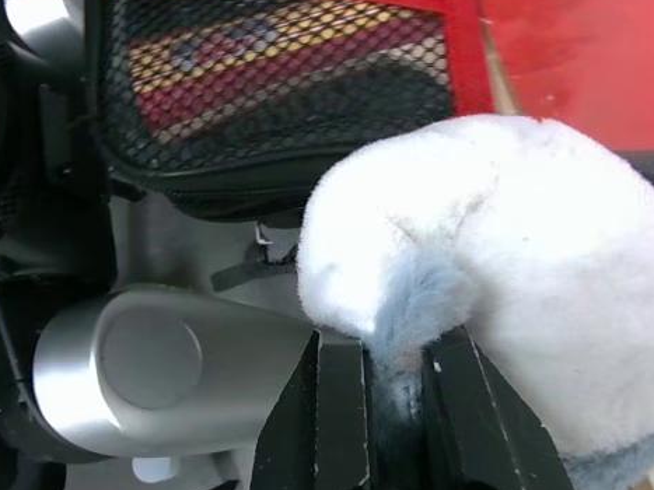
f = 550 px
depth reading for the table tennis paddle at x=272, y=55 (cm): 18.5
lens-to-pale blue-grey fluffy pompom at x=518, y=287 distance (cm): 9.2
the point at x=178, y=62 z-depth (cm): 19.0
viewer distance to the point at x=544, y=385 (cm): 9.1
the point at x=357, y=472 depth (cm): 6.2
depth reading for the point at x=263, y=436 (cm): 6.8
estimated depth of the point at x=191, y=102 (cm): 18.5
